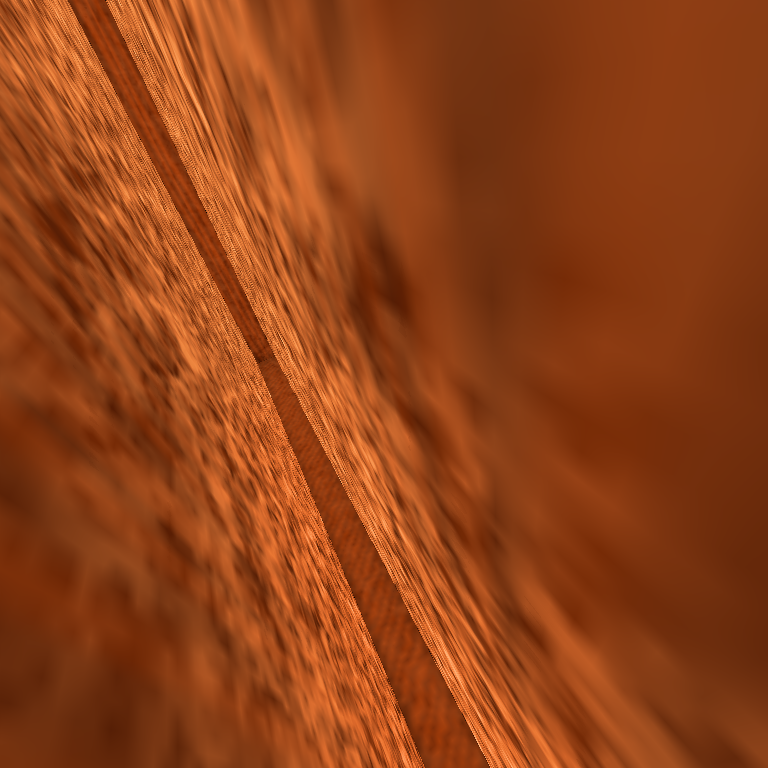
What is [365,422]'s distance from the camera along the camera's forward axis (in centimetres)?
28.5

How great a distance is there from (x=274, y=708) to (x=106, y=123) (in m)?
1.241

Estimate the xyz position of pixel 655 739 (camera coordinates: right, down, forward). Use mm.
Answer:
(72, 94, 92)

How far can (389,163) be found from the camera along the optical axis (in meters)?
0.085

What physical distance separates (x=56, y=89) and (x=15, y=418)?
0.665m

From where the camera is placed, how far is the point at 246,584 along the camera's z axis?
12.30 inches

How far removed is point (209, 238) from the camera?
7.443 ft

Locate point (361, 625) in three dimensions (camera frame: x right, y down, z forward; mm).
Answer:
(-69, 744, 1074)

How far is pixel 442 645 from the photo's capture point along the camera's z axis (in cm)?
57.0

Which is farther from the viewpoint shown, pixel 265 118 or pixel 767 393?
pixel 265 118

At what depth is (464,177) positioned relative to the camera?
65mm

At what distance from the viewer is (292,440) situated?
202.7 centimetres

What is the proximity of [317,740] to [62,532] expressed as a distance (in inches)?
11.87

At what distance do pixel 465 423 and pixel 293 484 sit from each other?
1.084 meters

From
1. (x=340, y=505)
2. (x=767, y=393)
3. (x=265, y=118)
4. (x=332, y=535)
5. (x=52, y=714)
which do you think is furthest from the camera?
(x=340, y=505)

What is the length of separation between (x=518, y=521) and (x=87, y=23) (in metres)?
2.730

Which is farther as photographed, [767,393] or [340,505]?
[340,505]

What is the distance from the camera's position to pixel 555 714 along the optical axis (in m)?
0.165

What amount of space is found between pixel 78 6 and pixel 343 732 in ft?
9.204

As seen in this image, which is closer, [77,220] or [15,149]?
[15,149]

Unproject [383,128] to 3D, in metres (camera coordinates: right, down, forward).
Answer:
(0.000, -0.060, 0.081)

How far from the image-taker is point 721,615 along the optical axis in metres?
0.056

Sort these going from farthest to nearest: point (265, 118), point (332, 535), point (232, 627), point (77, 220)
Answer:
point (332, 535) → point (77, 220) → point (232, 627) → point (265, 118)
